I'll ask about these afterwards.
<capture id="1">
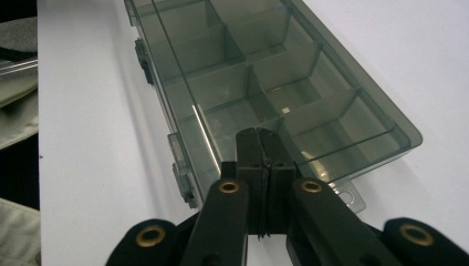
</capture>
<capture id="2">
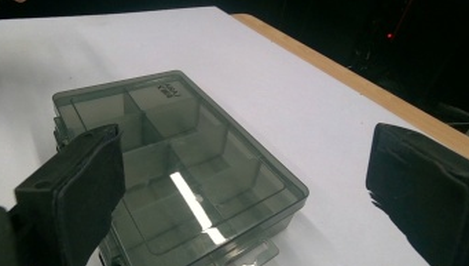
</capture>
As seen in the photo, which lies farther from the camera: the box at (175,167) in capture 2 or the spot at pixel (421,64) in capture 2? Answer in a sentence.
The spot at pixel (421,64) in capture 2 sits farther back.
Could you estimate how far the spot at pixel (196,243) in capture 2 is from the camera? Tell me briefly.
Estimated at 178 mm.
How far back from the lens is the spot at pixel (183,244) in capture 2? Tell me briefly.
Roughly 177 mm from the viewpoint.
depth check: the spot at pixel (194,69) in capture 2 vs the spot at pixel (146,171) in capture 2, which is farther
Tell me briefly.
The spot at pixel (194,69) in capture 2, by depth.
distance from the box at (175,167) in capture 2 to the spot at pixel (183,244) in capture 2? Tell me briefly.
67 mm or so.
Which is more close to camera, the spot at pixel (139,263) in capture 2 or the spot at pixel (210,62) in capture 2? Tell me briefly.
The spot at pixel (139,263) in capture 2, I think.
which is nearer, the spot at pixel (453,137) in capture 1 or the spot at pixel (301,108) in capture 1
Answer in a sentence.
The spot at pixel (301,108) in capture 1 is nearer the lens.
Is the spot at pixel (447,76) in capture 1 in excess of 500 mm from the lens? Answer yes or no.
No
